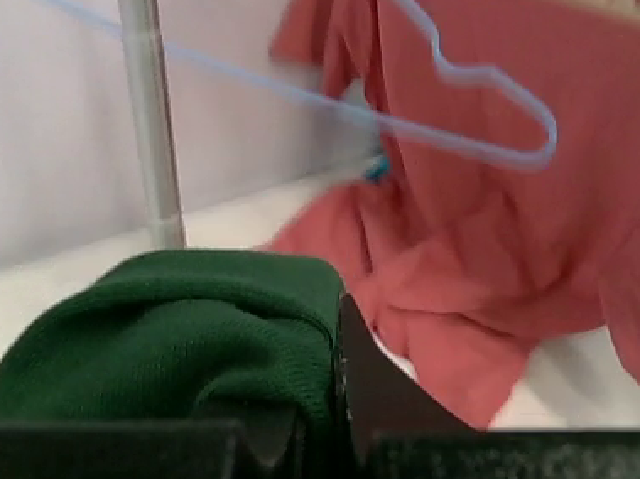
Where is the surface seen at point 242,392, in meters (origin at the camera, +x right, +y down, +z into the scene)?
(-0.011, 0.021, 0.091)

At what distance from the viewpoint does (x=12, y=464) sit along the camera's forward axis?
3.4cm

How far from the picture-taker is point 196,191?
83.0cm

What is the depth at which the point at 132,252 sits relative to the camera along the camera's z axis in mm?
770

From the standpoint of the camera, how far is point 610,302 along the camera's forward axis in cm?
53.3

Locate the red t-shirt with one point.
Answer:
(605, 191)

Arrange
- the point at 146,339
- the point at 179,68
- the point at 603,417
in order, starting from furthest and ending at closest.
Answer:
the point at 179,68 > the point at 603,417 > the point at 146,339

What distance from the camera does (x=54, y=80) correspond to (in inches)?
25.85

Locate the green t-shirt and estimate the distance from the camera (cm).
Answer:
(183, 334), 10.0 cm

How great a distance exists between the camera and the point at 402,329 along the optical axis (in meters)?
0.671

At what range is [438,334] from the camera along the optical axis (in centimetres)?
67.2

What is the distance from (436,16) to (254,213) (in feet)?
1.082

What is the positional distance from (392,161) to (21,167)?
1.332 ft

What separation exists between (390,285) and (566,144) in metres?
0.224

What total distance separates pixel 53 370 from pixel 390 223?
696 millimetres

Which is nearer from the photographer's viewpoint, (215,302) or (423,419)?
(423,419)

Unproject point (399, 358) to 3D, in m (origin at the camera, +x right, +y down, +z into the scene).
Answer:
(0.078, 0.117, 0.651)

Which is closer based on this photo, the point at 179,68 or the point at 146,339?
the point at 146,339

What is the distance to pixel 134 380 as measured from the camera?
0.320 ft
